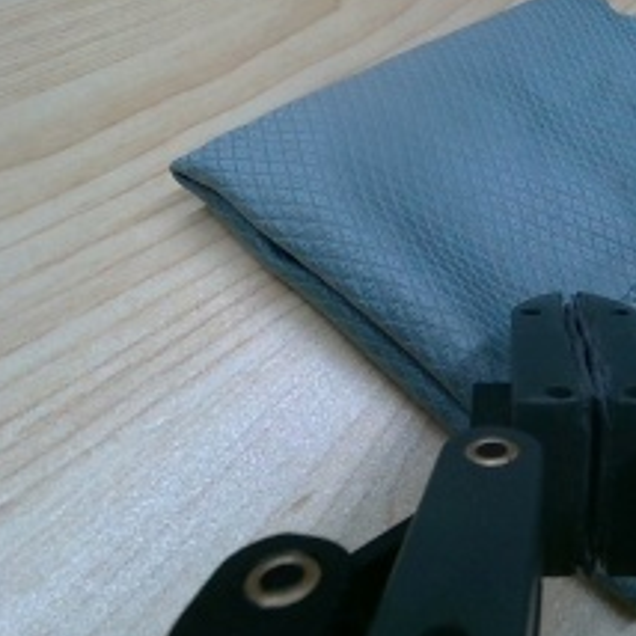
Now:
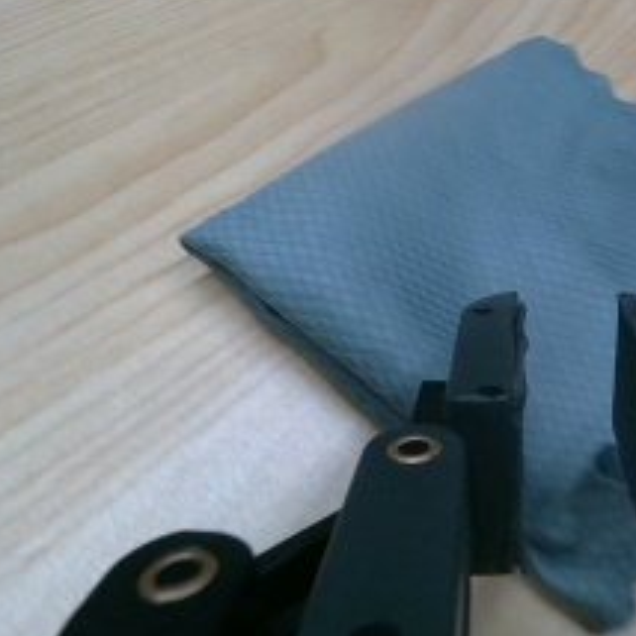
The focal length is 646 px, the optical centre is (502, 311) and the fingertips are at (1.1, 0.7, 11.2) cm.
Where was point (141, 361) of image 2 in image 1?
[128, 304]
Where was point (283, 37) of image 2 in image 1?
out of view
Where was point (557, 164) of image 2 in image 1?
[589, 99]
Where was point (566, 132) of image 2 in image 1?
[599, 68]
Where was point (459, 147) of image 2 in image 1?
[480, 76]
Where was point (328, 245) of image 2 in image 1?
[325, 164]
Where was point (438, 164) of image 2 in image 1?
[457, 91]
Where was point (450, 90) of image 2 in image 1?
[475, 35]
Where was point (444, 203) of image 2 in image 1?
[463, 128]
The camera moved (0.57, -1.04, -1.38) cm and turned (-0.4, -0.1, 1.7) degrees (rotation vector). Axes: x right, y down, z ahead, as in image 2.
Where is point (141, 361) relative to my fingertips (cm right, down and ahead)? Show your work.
Same point in image 1: (128, 304)
Lens distortion: small
Corrected for the turn = (128, 304) rotated by (0.4, 0.1, -1.7) degrees = (129, 311)
Parallax in y = 311 - 361 = -50 px
Pixels from centre = 311 - 311 = 0 px
Depth = (focal length * move down - pixels from centre * move ahead) / parallax = (646 * (-1.04) - 0 * (-1.38)) / (-50) = (-671.84 - 0) / (-50) = -671.84 / (-50) = 13.4 cm
Right of the camera = (x - centre x) * depth / focal length = (141 - 502) * 13.4 / 646 = -7.5 cm
Down from the camera = (y - centre y) * depth / focal length = (361 - 311) * 13.4 / 646 = 1.0 cm
From the fingertips = (right, down, depth) - fingertips = (-7.5, 1.0, 13.4) - (1.1, 0.7, 11.2) = (-8.6, 0.3, 2.2) cm
If I closed now, would that point be between the fingertips? no
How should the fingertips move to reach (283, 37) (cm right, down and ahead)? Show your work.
Same point in image 1: out of view, so can't triangulate
Estimated depth: about 20.0 cm
Right of the camera = (x - centre x) * depth / focal length = (283 - 502) * 20.0 / 646 = -6.8 cm
Down from the camera = (y - centre y) * depth / focal length = (37 - 311) * 20.0 / 646 = -8.5 cm
From the fingertips = (right, down, depth) - fingertips = (-6.8, -8.5, 20.0) - (1.1, 0.7, 11.2) = (-7.9, -9.2, 8.8) cm
If I closed now, would that point be between the fingertips? no
